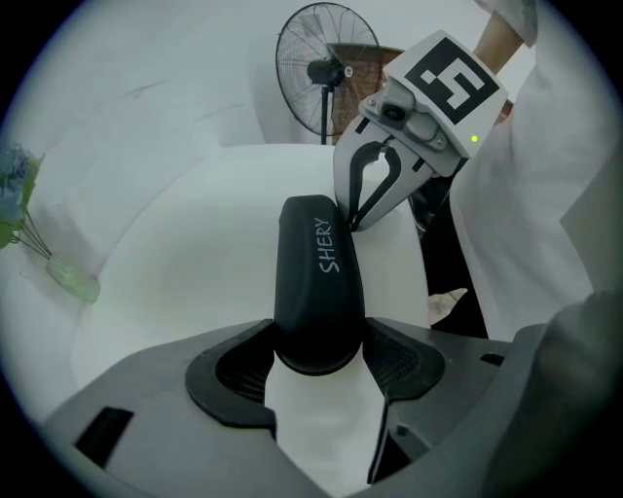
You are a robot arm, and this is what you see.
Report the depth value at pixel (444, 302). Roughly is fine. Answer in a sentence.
It's roughly 80 centimeters from the lens.

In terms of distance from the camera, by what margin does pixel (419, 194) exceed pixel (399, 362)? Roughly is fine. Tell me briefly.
76 centimeters farther.

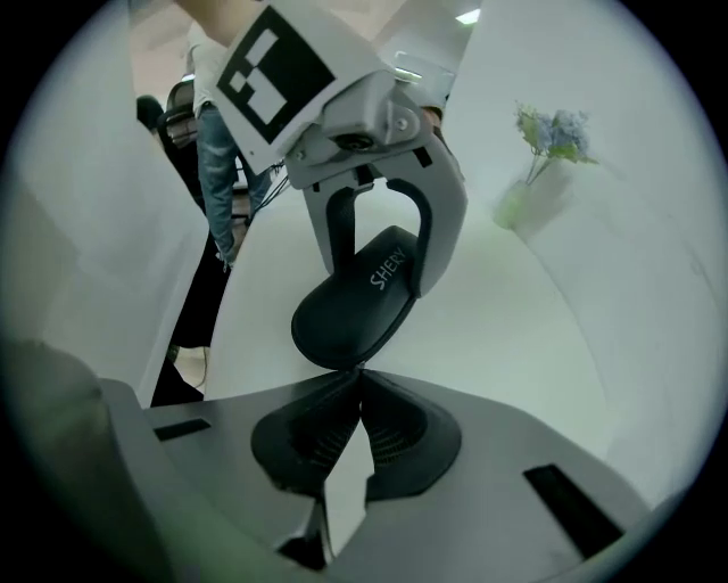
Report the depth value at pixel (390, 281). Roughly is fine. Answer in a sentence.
It's roughly 13 centimeters from the lens.

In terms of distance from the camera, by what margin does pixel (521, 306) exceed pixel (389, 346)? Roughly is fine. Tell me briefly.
6 centimeters farther.

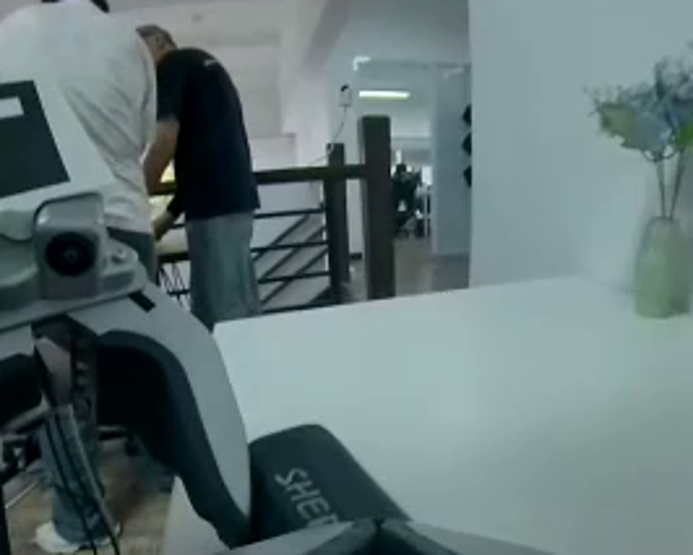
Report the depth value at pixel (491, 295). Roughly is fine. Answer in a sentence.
It's roughly 56 centimeters from the lens.

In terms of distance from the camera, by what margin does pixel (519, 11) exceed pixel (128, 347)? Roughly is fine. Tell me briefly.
57 centimeters farther.

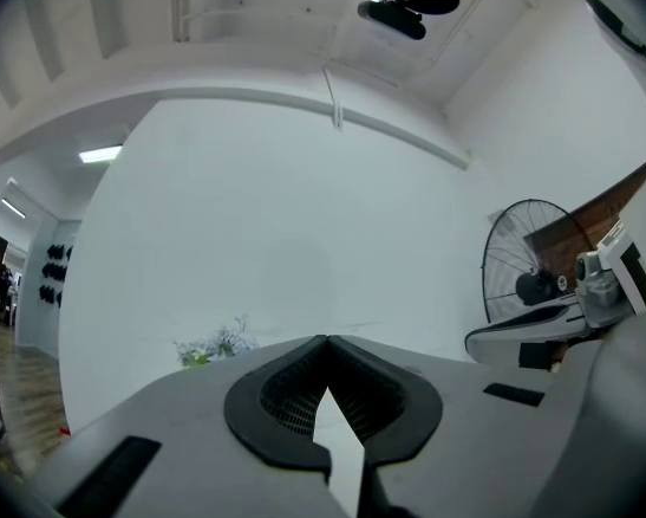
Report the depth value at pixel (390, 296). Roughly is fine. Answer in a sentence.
It's roughly 59 centimeters from the lens.

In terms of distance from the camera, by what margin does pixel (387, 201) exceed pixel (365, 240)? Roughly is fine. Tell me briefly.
10 centimeters farther.

